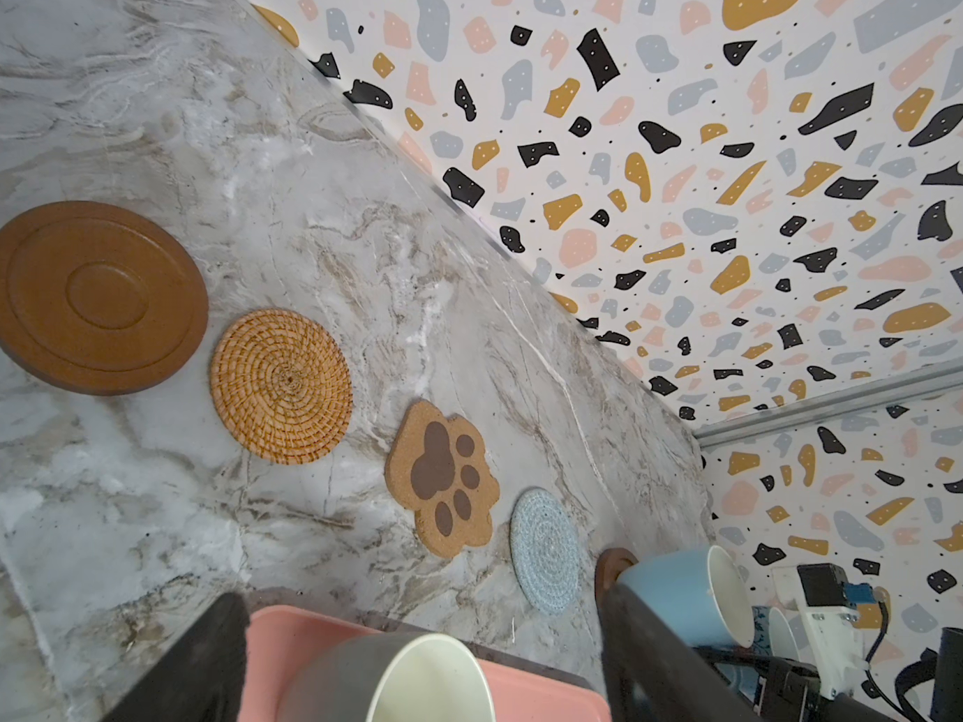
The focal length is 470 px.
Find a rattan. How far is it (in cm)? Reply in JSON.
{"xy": [278, 365], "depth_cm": 33.3}
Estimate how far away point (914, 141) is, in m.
0.474
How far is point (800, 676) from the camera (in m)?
0.360
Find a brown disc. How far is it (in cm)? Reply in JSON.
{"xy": [92, 292], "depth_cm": 26.6}
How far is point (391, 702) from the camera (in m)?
0.265
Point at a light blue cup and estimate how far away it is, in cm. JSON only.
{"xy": [688, 583], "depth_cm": 44.2}
